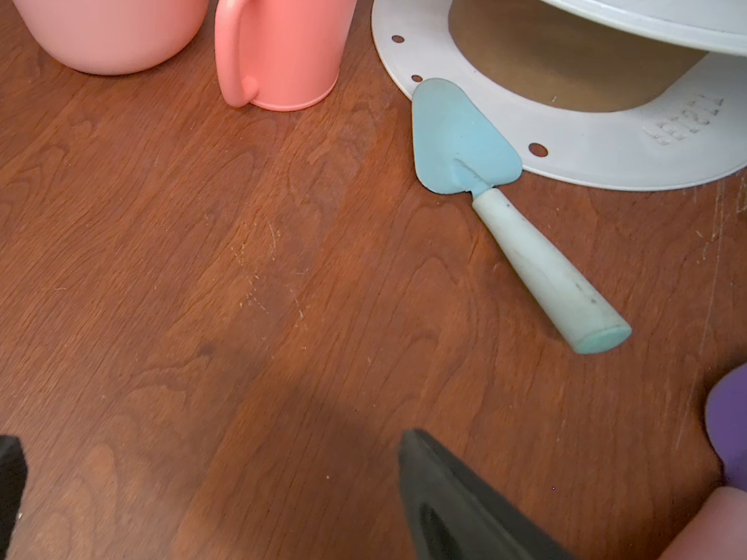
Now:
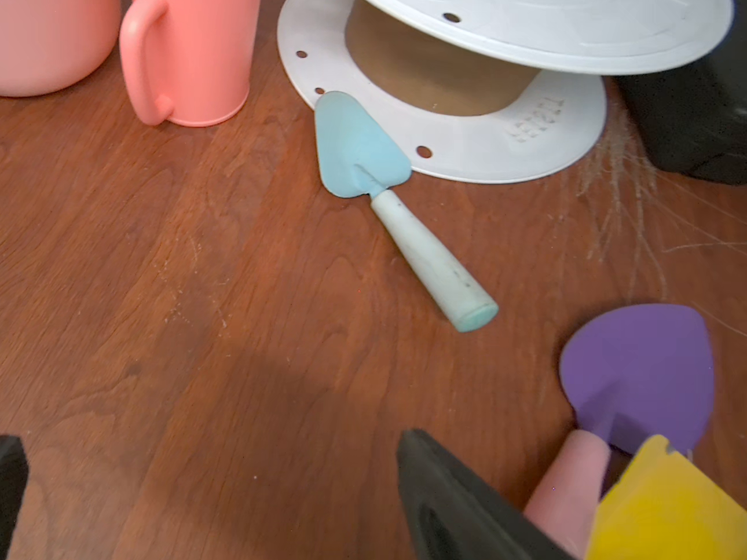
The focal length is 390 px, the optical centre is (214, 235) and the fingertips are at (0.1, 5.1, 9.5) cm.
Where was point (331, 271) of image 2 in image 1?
[422, 271]
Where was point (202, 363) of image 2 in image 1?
[276, 352]
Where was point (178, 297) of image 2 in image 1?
[254, 282]
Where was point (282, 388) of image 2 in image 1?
[361, 389]
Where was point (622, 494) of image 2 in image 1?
out of view
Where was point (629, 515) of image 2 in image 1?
out of view
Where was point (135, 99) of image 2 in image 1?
[223, 78]
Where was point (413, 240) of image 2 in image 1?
[524, 245]
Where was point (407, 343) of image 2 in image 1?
[509, 359]
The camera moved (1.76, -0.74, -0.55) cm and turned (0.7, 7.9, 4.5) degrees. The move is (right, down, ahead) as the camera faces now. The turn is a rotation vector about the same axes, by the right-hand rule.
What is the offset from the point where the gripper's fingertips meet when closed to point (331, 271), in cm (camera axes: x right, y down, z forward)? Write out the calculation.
Match in image 1: (422, 271)
Lens distortion: small
Without the rotation = (422, 271) rotated by (-0.7, -7.9, -4.5) degrees = (360, 260)
Disparity in x = 360 - 331 = 29 px
Pixels from centre = 360 - 214 = 146 px
Depth = (focal length × move right - pixels from centre × move ahead) / disparity = (390 × 1.76 - 146 × (-0.55)) / 29 = (686.4 - (-80.3)) / 29 = 766.7 / 29 = 26.4 cm
Right of the camera ≈ 8.0 cm
Down from the camera ≈ 2.3 cm
From the fingertips = (right, down, depth) - fingertips = (8.0, 2.3, 26.4) - (0.1, 5.1, 9.5) = (7.9, -2.8, 16.9) cm
Would the fingertips close on that exact spot? no
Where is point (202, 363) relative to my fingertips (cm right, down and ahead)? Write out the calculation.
Match in image 1: (276, 352)
Lens distortion: small
Without the rotation = (276, 352) rotated by (-0.7, -7.9, -4.5) degrees = (231, 352)
Disparity in x = 231 - 202 = 29 px
Pixels from centre = 231 - 214 = 17 px
Depth = (focal length × move right - pixels from centre × move ahead) / disparity = (390 × 1.76 - 17 × (-0.55)) / 29 = (686.4 - (-9.35)) / 29 = 695.75 / 29 = 24.0 cm
Right of the camera ≈ -0.7 cm
Down from the camera ≈ 7.3 cm
From the fingertips = (right, down, depth) - fingertips = (-0.7, 7.3, 24.0) - (0.1, 5.1, 9.5) = (-0.8, 2.2, 14.5) cm
Would the fingertips close on that exact spot? no
